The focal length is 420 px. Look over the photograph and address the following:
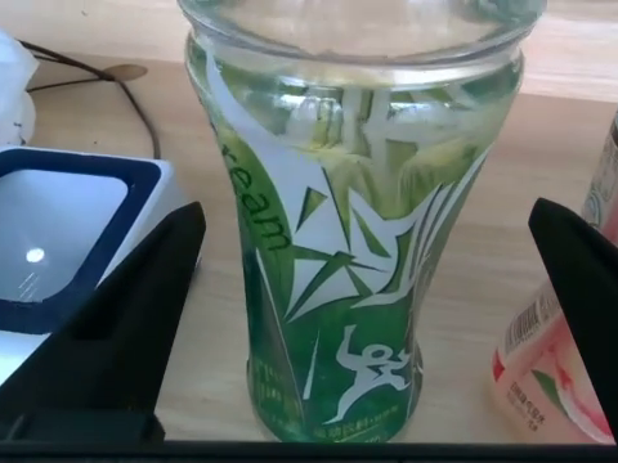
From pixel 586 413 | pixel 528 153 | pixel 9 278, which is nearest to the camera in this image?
pixel 586 413

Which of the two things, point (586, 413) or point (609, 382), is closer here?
point (609, 382)

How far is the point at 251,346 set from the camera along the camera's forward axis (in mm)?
146

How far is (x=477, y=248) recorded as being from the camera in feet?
0.834

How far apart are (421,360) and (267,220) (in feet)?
0.471

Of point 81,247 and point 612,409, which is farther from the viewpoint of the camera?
point 81,247

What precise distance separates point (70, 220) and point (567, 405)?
20.5cm

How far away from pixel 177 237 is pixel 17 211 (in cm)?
12.7

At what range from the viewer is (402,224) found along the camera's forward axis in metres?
0.079

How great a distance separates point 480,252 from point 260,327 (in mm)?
176

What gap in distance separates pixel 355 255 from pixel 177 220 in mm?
51

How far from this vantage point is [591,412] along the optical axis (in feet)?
0.424

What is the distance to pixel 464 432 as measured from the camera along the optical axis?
176 millimetres

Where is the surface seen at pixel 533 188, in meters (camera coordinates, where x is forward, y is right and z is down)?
(0.297, 0.165, -0.032)

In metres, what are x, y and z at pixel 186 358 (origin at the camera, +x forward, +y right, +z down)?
(0.206, -0.058, 0.060)

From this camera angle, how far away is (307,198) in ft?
0.248

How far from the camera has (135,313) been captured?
8.5 cm

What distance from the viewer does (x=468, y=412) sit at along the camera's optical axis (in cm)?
18.2

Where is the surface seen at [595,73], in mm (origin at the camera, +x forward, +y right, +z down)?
(384, 276, -152)

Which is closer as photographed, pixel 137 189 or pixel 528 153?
pixel 137 189

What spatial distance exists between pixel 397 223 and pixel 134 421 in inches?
2.10

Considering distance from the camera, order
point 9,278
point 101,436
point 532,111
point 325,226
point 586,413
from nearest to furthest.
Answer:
point 101,436 → point 325,226 → point 586,413 → point 9,278 → point 532,111

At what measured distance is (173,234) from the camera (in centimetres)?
10.6
